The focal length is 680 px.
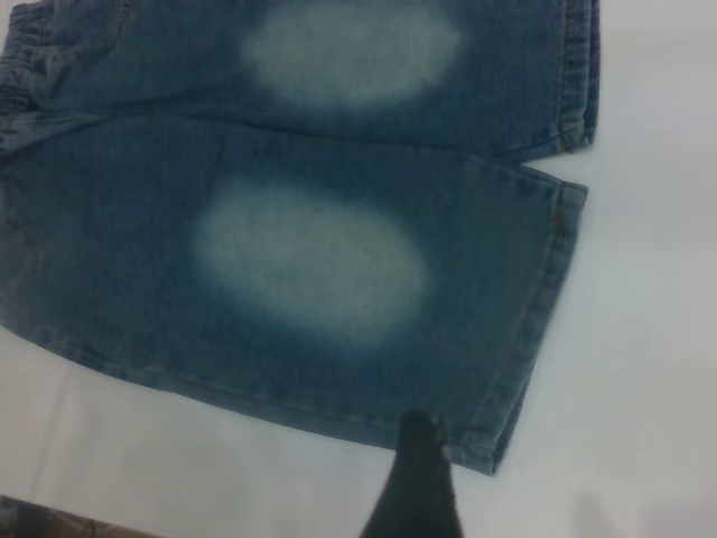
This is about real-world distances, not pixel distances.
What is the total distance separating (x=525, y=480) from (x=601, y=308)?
0.114 metres

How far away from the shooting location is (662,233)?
42.6 centimetres

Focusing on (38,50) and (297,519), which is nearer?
(297,519)

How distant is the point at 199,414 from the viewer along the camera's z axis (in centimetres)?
47.4

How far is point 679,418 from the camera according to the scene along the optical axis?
0.394 metres

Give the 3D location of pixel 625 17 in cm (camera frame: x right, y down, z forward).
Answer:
(18.9, -17.8, 47.6)

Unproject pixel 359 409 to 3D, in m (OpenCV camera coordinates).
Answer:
(0.004, 0.088, 0.446)

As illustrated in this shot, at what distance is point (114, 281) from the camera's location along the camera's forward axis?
1.689 feet

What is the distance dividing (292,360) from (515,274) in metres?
0.160

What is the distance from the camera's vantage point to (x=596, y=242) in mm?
436

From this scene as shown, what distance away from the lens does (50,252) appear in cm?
53.6

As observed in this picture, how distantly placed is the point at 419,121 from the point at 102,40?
0.293 metres

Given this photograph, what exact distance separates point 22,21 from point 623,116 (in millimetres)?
520

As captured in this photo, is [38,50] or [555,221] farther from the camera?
[38,50]

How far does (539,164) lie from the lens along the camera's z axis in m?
0.462

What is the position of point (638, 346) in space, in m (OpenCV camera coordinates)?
(0.171, 0.043, 0.411)

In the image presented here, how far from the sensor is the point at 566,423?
41.0cm

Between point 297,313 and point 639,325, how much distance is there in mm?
221

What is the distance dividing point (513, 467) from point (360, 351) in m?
0.121

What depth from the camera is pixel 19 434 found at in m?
0.502
